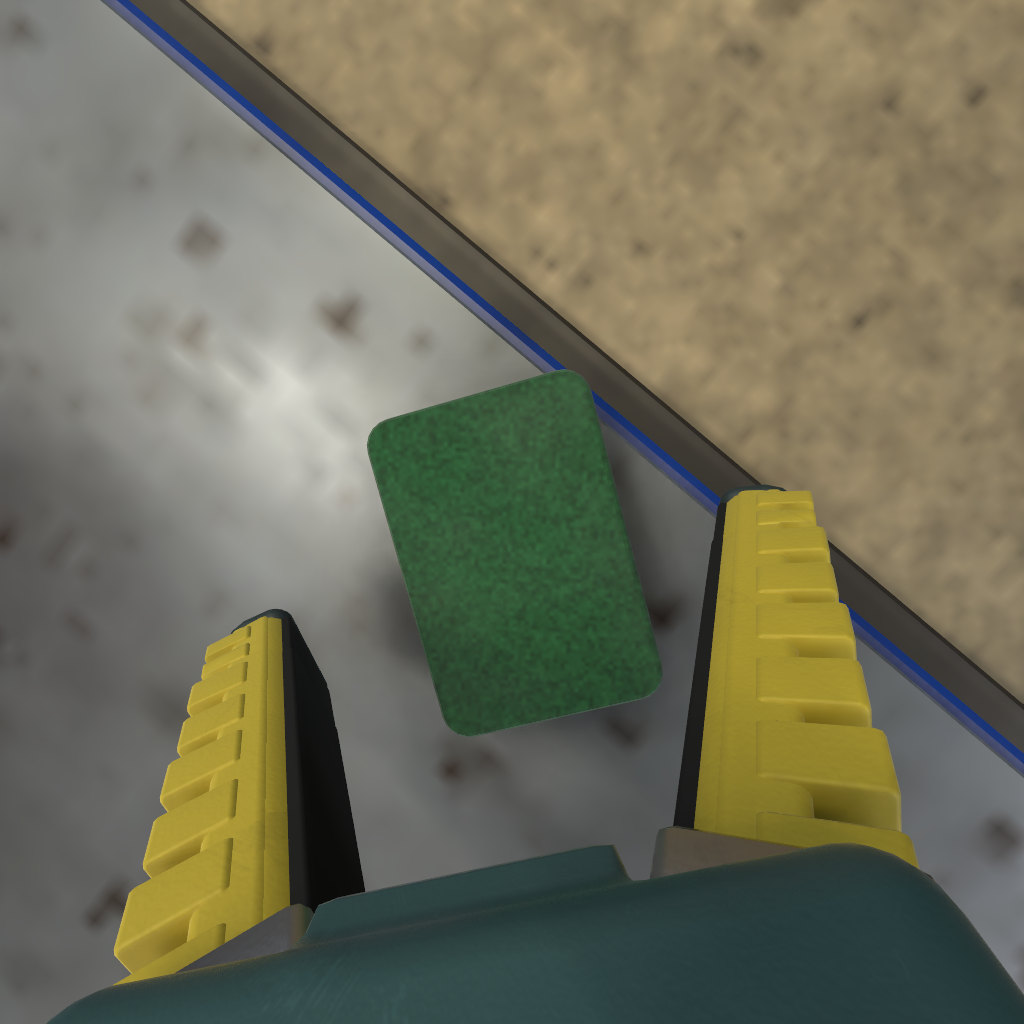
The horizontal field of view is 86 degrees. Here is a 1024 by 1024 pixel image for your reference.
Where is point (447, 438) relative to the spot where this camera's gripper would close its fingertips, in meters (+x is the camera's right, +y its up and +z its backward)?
(-0.017, 0.042, -0.012)

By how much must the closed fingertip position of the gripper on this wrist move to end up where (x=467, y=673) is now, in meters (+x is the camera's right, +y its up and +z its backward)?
(-0.012, -0.024, -0.016)

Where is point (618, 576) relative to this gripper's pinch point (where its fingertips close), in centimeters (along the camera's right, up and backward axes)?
(3.0, 0.4, -1.1)

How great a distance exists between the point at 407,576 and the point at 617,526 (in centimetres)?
6.1

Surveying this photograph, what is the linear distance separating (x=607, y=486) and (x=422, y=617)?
0.06 meters

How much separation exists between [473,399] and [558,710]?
0.297 feet

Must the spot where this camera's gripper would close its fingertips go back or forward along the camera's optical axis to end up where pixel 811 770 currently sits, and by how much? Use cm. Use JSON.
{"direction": "back", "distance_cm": 8.0}

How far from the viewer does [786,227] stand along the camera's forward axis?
1.480ft

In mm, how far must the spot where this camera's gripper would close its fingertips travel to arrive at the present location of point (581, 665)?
32

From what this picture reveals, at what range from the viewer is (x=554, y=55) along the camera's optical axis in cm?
45.5

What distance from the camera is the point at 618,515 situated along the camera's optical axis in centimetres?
14.8

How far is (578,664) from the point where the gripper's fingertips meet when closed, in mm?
31

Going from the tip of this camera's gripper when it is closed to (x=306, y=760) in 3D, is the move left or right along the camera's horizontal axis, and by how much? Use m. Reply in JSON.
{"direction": "left", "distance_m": 0.033}

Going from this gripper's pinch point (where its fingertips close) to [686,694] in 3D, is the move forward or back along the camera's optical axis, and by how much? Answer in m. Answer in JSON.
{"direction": "forward", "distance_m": 0.044}

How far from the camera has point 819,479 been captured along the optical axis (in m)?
0.47

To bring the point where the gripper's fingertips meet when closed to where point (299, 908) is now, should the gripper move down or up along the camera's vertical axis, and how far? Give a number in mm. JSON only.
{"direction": "down", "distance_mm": 21}

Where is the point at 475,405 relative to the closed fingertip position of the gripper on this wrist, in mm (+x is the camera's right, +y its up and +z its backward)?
(-9, 51, -10)

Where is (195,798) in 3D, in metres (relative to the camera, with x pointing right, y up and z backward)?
(-0.047, -0.043, -0.081)

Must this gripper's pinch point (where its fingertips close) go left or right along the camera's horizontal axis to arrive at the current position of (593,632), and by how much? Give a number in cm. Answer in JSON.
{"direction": "right", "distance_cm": 2.3}

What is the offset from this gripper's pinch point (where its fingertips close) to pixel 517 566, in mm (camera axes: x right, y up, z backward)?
(2, 7, -13)
